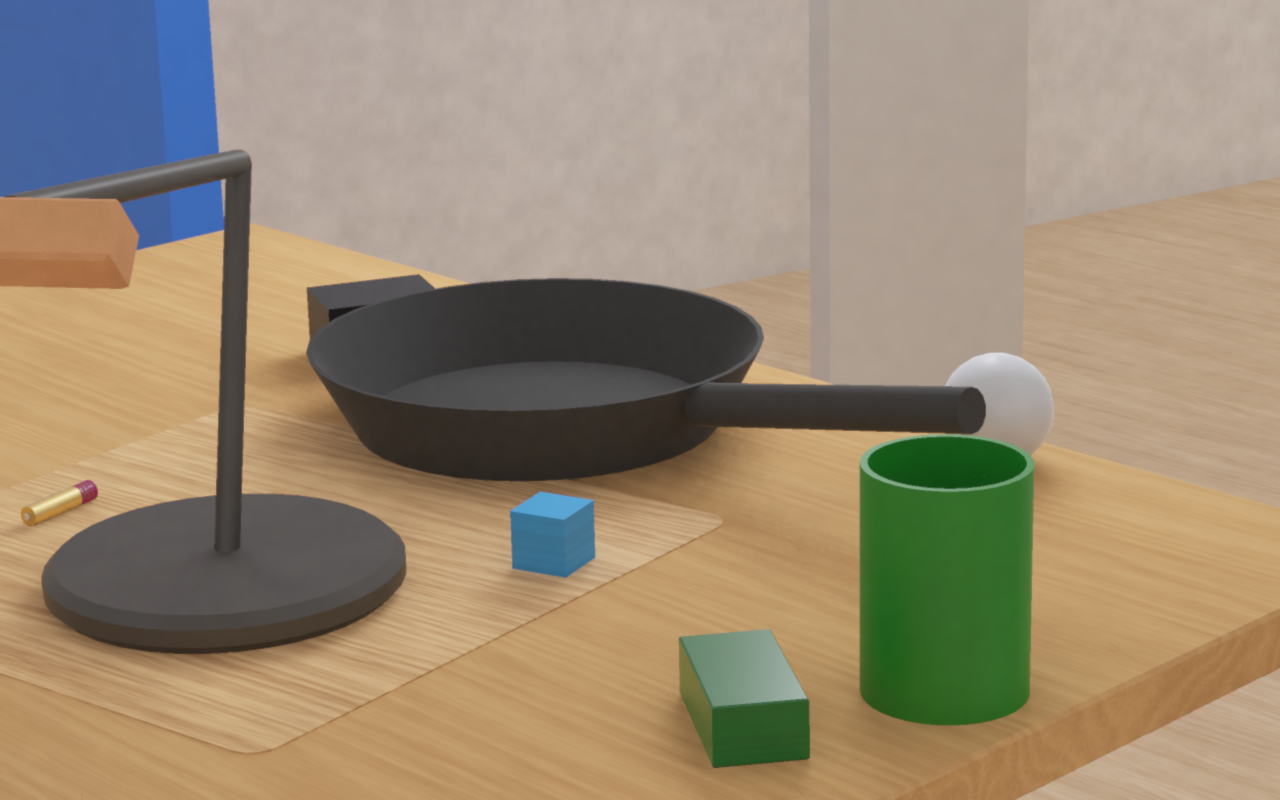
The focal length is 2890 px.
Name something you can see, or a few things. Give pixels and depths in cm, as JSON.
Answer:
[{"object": "battery", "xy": [59, 503], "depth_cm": 140.6}, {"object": "cube", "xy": [552, 534], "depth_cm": 131.3}]

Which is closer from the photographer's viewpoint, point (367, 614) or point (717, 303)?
point (367, 614)

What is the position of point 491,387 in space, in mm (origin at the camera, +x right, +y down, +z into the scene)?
(-81, -7, 1578)

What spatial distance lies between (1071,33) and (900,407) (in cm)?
392.1

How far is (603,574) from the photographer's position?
4.330ft

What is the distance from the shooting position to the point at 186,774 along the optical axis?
44.46 inches

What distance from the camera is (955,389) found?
52.22 inches

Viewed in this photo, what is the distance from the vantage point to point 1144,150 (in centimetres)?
531.6

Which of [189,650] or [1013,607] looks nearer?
[1013,607]

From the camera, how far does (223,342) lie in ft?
4.296

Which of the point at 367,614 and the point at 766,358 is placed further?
the point at 766,358

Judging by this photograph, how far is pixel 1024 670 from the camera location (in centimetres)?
116.8

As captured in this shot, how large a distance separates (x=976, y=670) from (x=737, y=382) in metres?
0.361

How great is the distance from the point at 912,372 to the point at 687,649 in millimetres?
2880

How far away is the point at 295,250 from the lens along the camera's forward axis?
188.5 cm

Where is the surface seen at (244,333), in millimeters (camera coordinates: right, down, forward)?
(-179, -30, 1311)

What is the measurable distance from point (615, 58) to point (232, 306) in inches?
133.59

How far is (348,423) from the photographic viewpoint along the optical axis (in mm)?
1540
